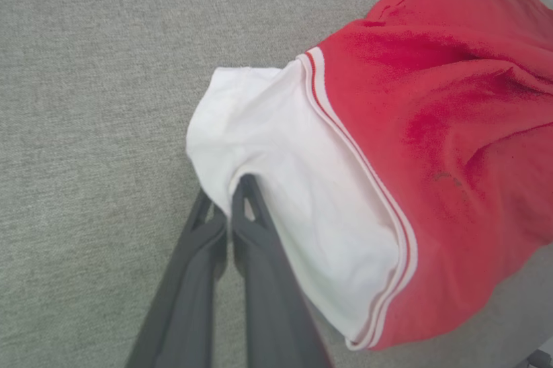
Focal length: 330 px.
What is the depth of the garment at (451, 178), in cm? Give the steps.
Physical size ≈ 18.6 cm
Edges: (363, 19), (506, 277)
Size in the image = √((506 - 363)² + (277 - 19)²) = 295 px
Distance from the camera = focal length × physical size / size in the image = 330 × 18.6 / 295 = 20.8 cm
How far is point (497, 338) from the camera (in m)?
0.197
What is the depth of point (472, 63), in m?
0.224
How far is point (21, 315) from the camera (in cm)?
12.6
